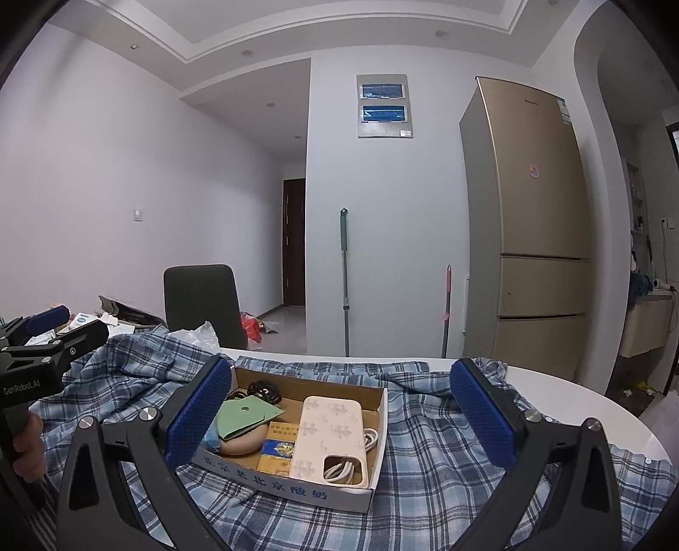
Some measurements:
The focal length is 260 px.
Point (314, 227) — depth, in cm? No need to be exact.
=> 149cm
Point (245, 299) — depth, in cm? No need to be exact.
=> 319cm
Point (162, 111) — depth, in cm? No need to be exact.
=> 145cm
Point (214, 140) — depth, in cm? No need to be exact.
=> 227cm
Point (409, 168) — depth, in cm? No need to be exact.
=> 135cm
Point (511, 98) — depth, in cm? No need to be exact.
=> 74cm
